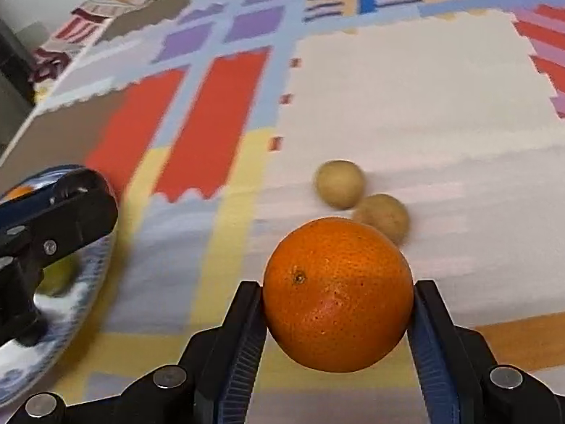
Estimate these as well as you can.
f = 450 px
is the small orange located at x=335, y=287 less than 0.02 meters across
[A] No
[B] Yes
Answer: A
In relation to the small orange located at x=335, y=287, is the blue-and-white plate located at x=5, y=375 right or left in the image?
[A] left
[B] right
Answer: A
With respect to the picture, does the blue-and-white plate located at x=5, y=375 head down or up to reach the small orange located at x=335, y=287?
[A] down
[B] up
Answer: B
